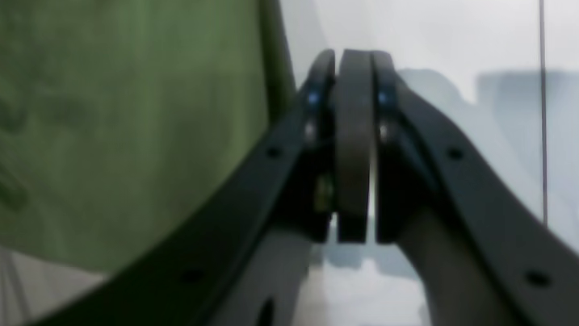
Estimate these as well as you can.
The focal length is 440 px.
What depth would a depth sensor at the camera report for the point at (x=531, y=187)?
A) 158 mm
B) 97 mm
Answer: A
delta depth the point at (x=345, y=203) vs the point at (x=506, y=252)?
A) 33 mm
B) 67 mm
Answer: A
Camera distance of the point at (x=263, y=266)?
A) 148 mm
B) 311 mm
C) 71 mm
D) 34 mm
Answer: C
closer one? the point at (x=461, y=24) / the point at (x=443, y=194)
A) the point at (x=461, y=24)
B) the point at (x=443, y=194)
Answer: B
